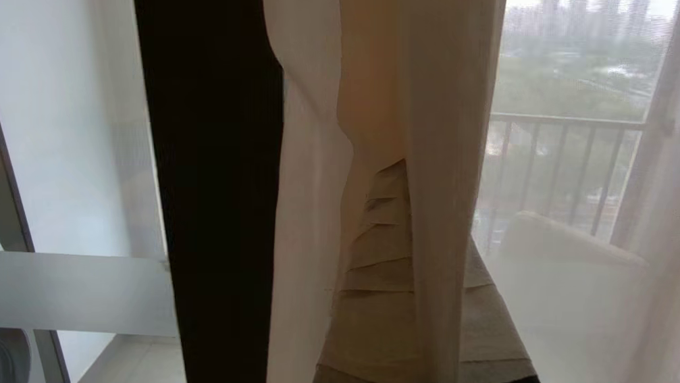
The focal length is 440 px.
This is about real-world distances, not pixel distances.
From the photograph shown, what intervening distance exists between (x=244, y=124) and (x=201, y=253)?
10.0cm

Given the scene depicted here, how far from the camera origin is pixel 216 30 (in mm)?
274

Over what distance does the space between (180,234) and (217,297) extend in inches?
2.17

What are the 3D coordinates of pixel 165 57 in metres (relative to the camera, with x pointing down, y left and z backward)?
(-0.083, 0.107, -0.280)

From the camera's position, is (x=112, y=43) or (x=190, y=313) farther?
(x=112, y=43)

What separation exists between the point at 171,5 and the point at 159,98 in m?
0.057

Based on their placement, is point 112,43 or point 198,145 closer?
point 198,145

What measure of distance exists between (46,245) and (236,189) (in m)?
1.483

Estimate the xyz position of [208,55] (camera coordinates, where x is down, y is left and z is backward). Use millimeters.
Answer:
(-84, 81, -279)

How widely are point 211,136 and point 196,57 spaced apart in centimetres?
5.0

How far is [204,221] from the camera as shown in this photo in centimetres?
31.4

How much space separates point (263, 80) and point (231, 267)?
13.7 cm

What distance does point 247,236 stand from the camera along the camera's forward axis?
0.318 metres

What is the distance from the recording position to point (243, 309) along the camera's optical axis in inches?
13.26

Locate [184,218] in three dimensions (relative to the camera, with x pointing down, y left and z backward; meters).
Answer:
(0.020, 0.108, -0.313)

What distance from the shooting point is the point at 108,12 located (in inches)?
66.81

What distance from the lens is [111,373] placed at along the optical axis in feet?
5.711

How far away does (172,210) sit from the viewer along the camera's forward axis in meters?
0.313

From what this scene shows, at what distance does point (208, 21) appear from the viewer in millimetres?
273

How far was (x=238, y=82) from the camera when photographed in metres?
0.285
